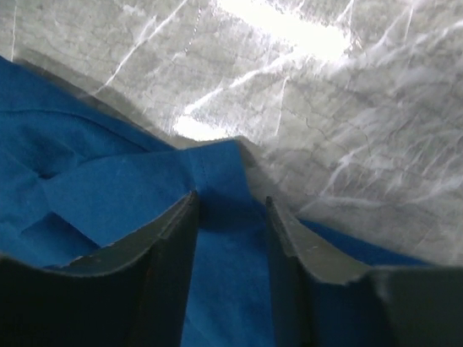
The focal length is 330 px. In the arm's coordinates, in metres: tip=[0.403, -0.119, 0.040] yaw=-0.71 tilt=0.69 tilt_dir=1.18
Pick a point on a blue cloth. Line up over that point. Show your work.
Blue cloth: at (70, 178)
Going straight down, the gripper lands at: (241, 191)
Offset right in the picture ≈ -0.093 m
Offset up in the picture ≈ 0.003 m
Picture right, in the arm's axes = (cos(yaw), sin(yaw)) = (cos(-0.71), sin(-0.71)) = (0.758, -0.652)
Picture up, in the arm's axes = (-sin(yaw), cos(yaw)) = (0.652, 0.758)
Move = offset right * picture right + offset up * picture up = -0.093 * (0.758, -0.652) + 0.003 * (0.652, 0.758) = (-0.069, 0.063) m
Goal = tip + move = (0.403, -0.119) + (-0.069, 0.063) = (0.334, -0.056) m
Length of the move = sqrt((-0.069)^2 + 0.063^2) = 0.093 m
Lined up before the move (within 0.02 m)? 0.093 >= 0.02, so no
